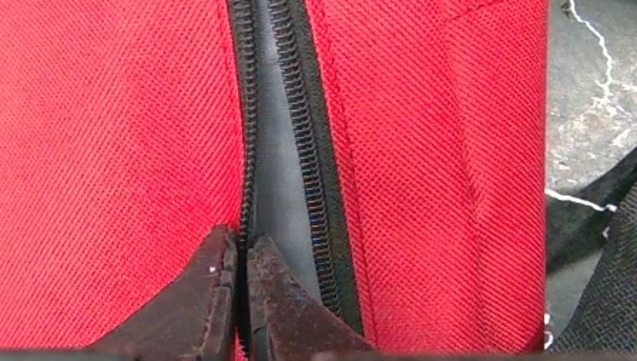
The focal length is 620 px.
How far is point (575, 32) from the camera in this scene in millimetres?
195

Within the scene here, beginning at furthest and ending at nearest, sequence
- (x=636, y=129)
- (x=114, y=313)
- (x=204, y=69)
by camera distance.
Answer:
1. (x=636, y=129)
2. (x=114, y=313)
3. (x=204, y=69)

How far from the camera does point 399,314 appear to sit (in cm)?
15.0

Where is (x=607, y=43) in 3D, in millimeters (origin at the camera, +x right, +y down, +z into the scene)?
(86, -41, 194)

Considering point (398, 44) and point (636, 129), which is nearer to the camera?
point (398, 44)

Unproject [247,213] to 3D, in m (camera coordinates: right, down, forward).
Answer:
(-0.016, 0.007, 0.138)

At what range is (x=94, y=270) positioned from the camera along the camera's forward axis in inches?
5.91

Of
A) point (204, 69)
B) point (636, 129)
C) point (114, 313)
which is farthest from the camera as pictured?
point (636, 129)

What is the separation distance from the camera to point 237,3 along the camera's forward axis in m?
0.13

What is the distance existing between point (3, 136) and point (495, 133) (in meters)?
0.12

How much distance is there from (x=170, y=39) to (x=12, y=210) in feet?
0.21

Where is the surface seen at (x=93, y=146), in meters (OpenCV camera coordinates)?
(-0.054, -0.008, 0.143)

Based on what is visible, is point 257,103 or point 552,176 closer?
point 257,103

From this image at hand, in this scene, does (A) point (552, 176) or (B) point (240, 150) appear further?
(A) point (552, 176)

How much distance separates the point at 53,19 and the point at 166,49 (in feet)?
0.11

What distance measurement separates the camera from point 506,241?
0.15 m

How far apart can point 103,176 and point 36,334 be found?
0.172 ft

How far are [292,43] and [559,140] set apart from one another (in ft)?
0.36

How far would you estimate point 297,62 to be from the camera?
129 millimetres

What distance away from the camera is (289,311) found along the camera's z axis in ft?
0.30

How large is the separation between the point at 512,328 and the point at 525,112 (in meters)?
0.05

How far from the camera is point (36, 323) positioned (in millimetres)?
159

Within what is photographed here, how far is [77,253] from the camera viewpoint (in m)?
0.15
